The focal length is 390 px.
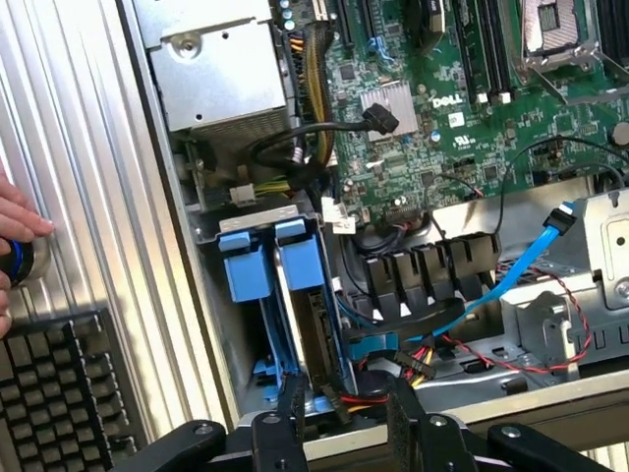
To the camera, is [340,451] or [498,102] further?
[498,102]

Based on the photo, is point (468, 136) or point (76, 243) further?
point (76, 243)

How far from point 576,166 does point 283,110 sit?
0.29 meters

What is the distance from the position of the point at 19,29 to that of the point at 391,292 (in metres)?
0.41

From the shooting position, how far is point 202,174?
234 millimetres

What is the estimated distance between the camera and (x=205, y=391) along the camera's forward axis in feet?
1.29

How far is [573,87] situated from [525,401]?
290mm

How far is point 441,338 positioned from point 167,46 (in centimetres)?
24.6

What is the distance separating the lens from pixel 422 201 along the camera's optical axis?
35.6 centimetres

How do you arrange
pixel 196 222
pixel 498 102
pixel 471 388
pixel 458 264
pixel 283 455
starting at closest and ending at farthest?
1. pixel 283 455
2. pixel 196 222
3. pixel 471 388
4. pixel 458 264
5. pixel 498 102

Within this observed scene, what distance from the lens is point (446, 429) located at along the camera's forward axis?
0.09 meters

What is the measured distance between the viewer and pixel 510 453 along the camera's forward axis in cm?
8.7

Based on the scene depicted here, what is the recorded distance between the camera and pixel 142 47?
19.3 centimetres

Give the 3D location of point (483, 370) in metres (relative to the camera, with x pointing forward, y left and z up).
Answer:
(0.274, -0.121, -0.092)

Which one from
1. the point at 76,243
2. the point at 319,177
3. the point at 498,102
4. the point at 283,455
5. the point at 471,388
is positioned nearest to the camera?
the point at 283,455

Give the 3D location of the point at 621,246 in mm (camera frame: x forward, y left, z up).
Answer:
(280, -225, -4)

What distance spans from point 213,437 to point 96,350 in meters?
0.33

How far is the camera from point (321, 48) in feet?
0.86

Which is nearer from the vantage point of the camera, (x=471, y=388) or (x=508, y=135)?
(x=471, y=388)

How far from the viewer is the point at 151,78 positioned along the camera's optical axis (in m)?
0.20

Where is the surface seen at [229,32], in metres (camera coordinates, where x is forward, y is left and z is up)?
(0.197, 0.043, 0.107)

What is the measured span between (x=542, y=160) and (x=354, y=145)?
0.17 m

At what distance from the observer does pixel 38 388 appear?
0.35 meters
